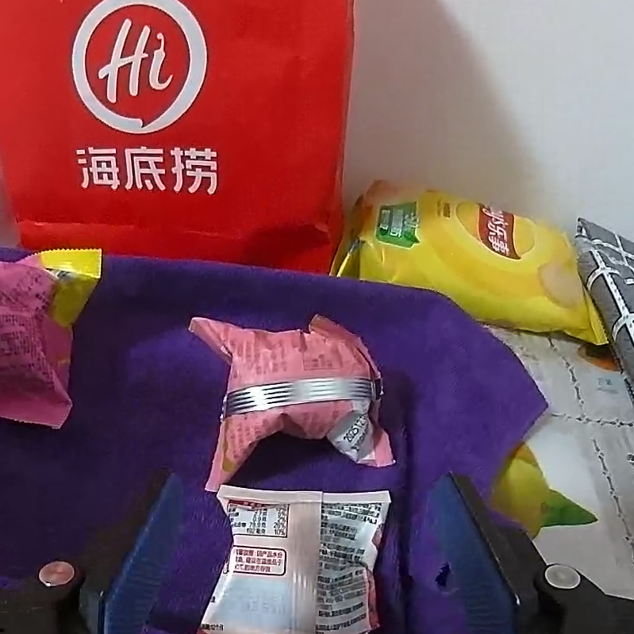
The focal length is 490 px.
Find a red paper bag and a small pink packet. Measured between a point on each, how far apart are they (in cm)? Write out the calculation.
Red paper bag: at (165, 16), depth ~ 19.6 cm
Small pink packet: at (310, 384), depth ~ 18.7 cm
Offset across the image ~ 19.6 cm
Depth offset = 19.6 - 18.7 = 0.9 cm
Total distance = sqrt(offset across the image**2 + depth offset**2) = sqrt(19.6**2 + 0.9**2) = 19.6 cm
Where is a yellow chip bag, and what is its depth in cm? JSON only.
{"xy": [509, 270], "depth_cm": 29.2}
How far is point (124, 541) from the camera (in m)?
0.083
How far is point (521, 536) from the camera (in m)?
0.084
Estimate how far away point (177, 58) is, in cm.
21.1
